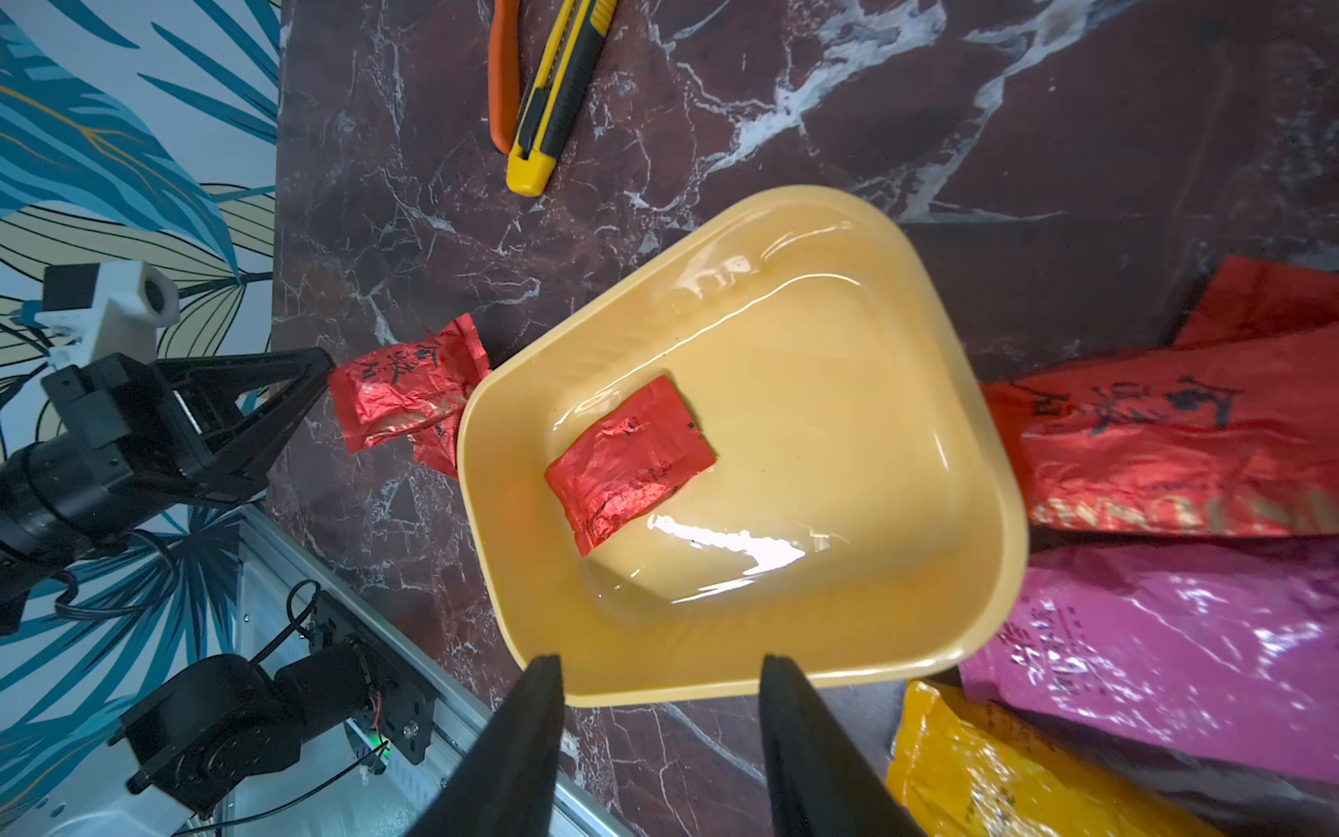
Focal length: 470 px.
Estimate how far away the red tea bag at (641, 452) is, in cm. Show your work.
True span ≈ 9.3 cm
Edges: (564, 507), (691, 417)
Span in the image = √((691 − 564)² + (507 − 417)²) = 156 px
Depth = focal length × true span ÷ span in the image = 470 × 9.3 ÷ 156 = 28.0 cm
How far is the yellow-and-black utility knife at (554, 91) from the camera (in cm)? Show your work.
True span ≈ 3.2 cm
Edges: (531, 83), (581, 102)
Span in the image = √((581 − 531)² + (102 − 83)²) = 53 px
Depth = focal length × true span ÷ span in the image = 470 × 3.2 ÷ 53 = 28.4 cm
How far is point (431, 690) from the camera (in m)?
0.408
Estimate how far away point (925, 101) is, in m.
0.198
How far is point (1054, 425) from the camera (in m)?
0.163
